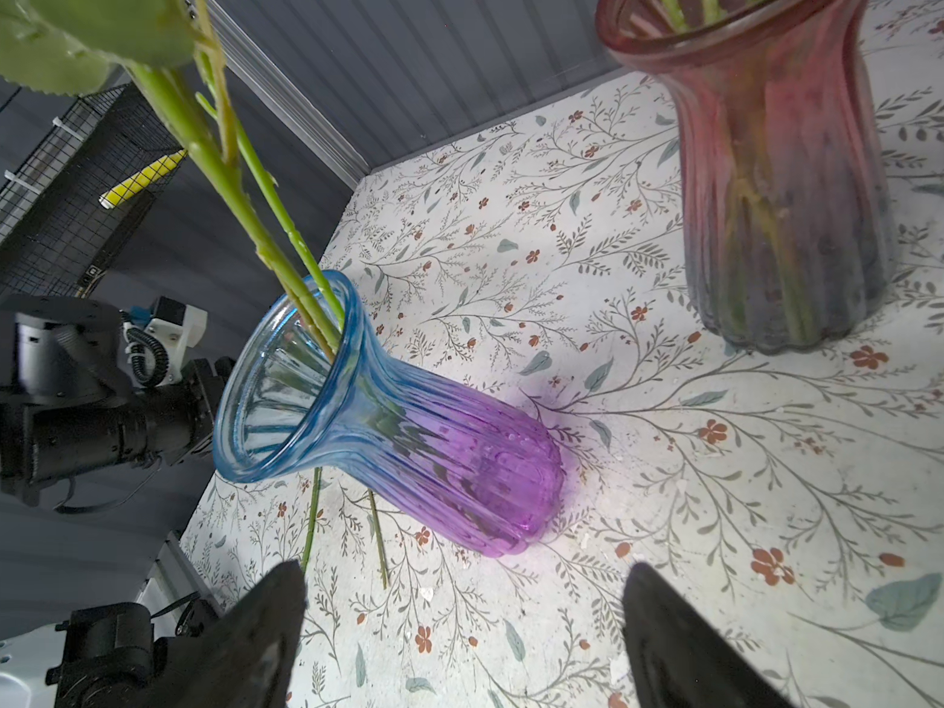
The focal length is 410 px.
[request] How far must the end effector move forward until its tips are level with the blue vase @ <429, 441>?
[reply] 115 mm
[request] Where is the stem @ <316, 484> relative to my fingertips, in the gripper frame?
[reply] left by 171 mm / down by 264 mm / forward by 310 mm
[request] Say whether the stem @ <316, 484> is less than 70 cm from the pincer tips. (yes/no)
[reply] yes
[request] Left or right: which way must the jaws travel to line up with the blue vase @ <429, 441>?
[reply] left
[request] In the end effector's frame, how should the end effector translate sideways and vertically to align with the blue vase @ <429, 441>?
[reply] left by 16 mm / down by 51 mm
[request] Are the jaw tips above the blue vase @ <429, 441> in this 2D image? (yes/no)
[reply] no
